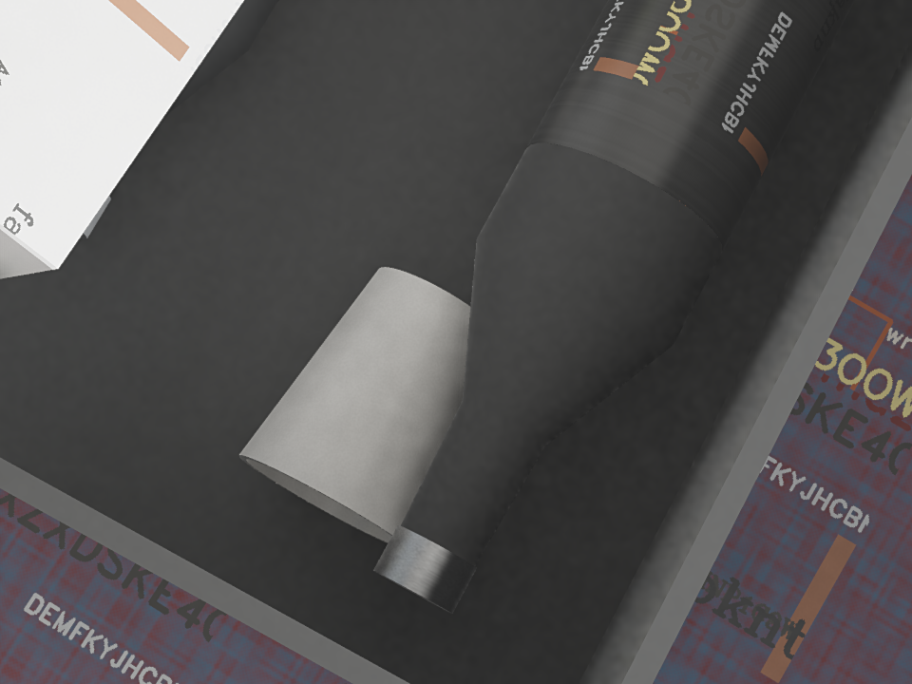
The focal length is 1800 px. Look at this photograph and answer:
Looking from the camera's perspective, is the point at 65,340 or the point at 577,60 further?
the point at 65,340

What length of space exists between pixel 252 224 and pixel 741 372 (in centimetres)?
19.3

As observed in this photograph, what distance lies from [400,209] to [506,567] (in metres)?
0.142

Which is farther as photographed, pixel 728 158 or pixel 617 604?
pixel 617 604

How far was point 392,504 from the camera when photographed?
1.993 feet

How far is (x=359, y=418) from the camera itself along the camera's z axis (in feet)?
1.990

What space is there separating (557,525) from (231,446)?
0.409 ft

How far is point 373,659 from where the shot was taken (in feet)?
2.145

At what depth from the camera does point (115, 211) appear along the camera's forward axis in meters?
0.690

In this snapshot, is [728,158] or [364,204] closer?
[728,158]

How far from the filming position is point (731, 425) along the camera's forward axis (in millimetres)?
547

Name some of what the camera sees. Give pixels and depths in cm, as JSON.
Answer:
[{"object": "cup", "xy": [370, 405], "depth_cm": 60.8}]

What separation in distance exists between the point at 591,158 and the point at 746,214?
0.124 metres

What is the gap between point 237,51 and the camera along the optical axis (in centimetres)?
67.1

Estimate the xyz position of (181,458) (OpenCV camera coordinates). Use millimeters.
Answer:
(-102, 43, 670)

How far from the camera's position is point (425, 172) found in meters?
0.693

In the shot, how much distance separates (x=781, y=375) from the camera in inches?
17.90

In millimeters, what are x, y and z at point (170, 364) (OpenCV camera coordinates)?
(-107, 8, 677)
